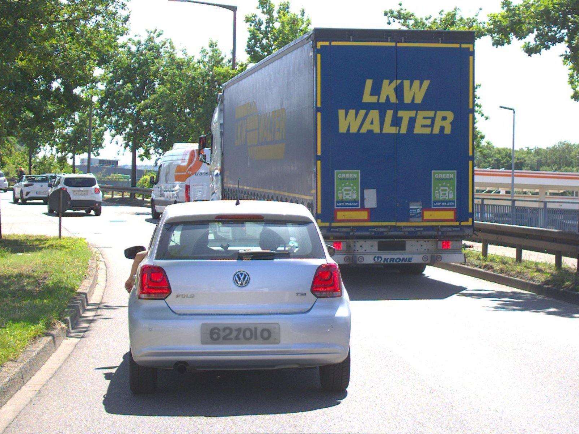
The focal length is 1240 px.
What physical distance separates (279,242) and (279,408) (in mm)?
1224

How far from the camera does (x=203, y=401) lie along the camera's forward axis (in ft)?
29.9

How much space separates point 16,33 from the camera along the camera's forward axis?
17.7 metres

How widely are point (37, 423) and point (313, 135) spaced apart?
12328mm

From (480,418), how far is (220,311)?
1.94m

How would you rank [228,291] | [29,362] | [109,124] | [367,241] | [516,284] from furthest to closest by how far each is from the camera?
[109,124], [367,241], [516,284], [29,362], [228,291]

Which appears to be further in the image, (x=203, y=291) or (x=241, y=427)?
(x=203, y=291)

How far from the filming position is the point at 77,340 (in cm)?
1278

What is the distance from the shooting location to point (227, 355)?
8.62 m

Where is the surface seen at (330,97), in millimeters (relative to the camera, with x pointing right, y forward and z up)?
(624, 18979, 1813)

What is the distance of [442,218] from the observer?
19.3 metres

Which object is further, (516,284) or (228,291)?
(516,284)

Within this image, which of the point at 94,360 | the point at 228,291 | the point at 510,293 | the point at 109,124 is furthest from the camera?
the point at 109,124

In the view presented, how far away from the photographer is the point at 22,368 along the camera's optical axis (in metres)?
9.80

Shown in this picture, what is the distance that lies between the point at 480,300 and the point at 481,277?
4.35 m

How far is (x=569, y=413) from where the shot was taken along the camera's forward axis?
8679 millimetres

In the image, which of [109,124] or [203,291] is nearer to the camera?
[203,291]

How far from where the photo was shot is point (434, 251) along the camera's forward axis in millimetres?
19604

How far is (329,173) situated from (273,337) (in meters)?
10.5

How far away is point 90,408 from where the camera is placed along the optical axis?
8.80 m

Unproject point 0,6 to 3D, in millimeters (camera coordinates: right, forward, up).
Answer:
(-3989, 17098, 2889)

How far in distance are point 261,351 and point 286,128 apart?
1444cm

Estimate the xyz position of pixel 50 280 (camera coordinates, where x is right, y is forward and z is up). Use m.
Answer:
(-3.58, 18.54, -0.94)
